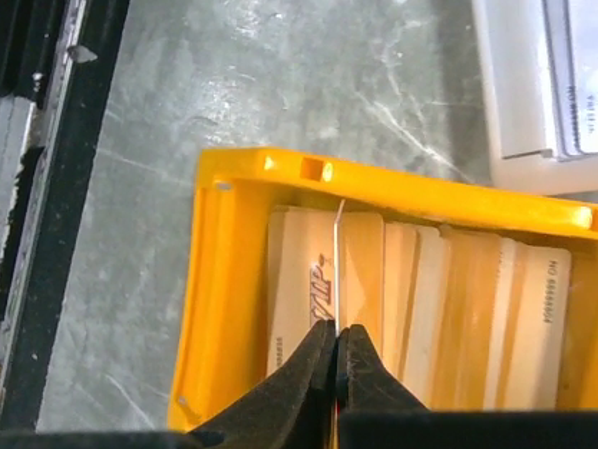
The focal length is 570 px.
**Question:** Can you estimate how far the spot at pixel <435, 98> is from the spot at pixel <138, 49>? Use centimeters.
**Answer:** 13.6

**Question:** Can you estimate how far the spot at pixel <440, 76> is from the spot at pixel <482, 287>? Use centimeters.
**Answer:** 9.2

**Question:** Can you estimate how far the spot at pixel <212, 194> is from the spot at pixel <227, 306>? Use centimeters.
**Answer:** 4.4

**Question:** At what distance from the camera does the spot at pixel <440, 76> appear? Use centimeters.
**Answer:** 24.1

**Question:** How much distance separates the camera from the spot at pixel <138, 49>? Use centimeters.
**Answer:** 27.0

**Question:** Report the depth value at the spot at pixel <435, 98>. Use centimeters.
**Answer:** 24.2

